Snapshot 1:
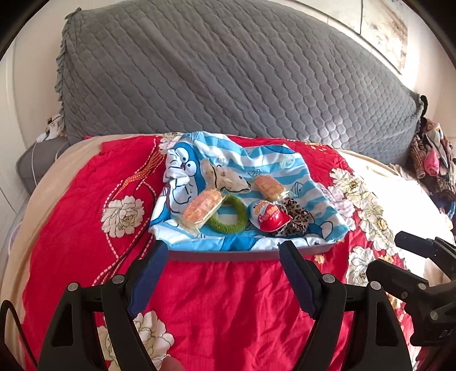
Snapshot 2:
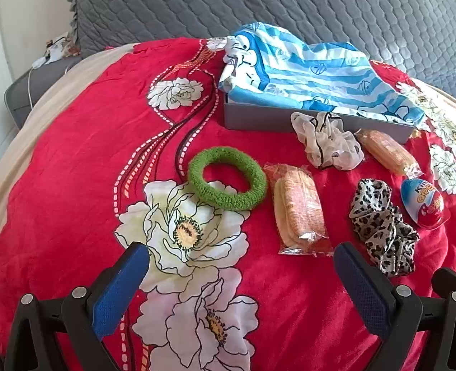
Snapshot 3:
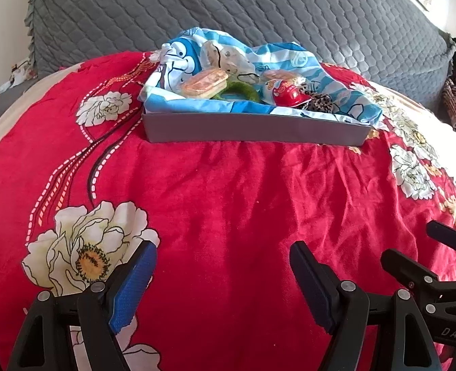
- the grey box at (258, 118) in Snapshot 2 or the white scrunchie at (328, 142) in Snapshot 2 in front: The white scrunchie.
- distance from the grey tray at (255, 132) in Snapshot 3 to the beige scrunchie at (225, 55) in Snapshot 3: 143 millimeters.
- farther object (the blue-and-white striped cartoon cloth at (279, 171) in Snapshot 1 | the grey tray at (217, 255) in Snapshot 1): The blue-and-white striped cartoon cloth.
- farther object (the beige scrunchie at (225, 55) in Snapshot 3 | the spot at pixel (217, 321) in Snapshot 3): The beige scrunchie at (225, 55) in Snapshot 3.
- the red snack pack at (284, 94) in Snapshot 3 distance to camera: 251 millimeters.
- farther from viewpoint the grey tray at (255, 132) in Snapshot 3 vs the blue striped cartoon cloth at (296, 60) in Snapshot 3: The blue striped cartoon cloth.
